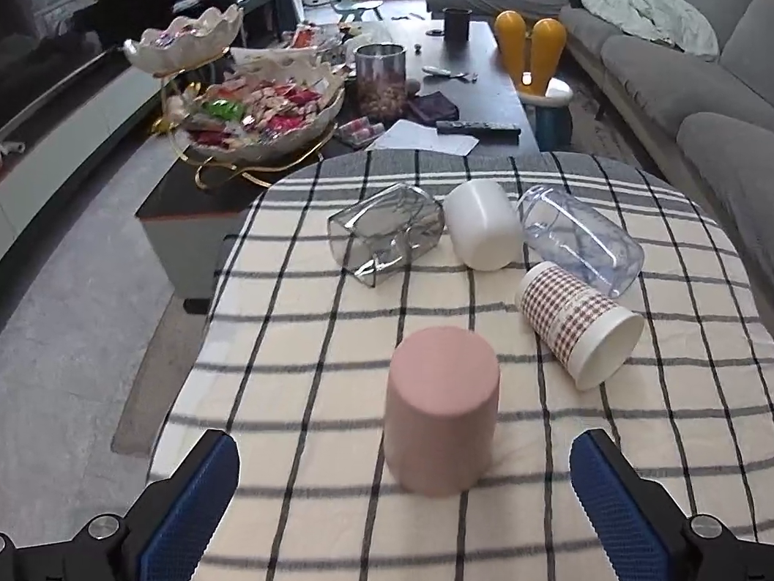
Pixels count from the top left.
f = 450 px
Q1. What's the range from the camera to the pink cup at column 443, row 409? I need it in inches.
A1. 8.6 inches

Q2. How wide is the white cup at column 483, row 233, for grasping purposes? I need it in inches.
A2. 2.7 inches

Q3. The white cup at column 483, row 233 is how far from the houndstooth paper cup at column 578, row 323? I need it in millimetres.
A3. 123 millimetres

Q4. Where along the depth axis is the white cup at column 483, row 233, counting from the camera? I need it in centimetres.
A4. 38.8 centimetres

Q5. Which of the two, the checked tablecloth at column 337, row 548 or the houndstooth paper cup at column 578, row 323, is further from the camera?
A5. the houndstooth paper cup

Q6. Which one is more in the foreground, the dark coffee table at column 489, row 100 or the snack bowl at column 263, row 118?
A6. the snack bowl

